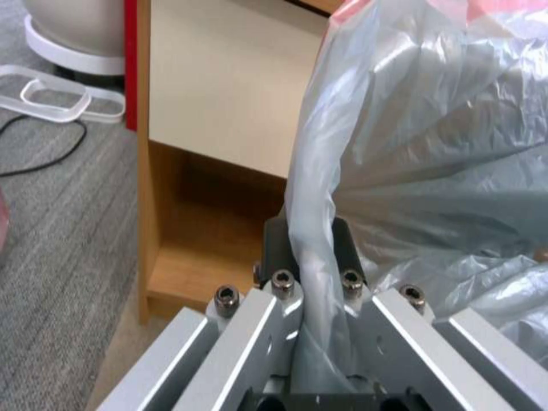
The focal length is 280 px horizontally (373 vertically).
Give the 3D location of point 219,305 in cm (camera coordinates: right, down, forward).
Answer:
(-1.8, 2.5, 9.3)

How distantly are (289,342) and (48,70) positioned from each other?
3.739 ft

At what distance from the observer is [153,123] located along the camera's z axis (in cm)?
31.5

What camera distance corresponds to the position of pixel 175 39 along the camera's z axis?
27.6 cm

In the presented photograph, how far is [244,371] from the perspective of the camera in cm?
7.0

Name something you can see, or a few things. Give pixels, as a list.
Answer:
- bag [400, 143]

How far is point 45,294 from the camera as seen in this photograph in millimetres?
462

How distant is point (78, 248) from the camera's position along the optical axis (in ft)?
1.758

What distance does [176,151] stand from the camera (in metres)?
0.504

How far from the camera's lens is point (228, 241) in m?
0.557

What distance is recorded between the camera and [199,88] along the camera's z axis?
0.300 metres

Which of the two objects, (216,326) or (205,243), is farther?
(205,243)

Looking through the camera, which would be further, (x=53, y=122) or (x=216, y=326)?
(x=53, y=122)

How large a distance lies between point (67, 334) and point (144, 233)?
0.637 feet

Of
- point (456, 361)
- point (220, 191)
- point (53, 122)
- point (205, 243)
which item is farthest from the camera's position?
point (53, 122)

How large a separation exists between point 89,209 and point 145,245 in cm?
29.7

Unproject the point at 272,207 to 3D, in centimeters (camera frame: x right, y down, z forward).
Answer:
(-0.6, 0.3, 67.2)

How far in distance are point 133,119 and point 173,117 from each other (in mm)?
611
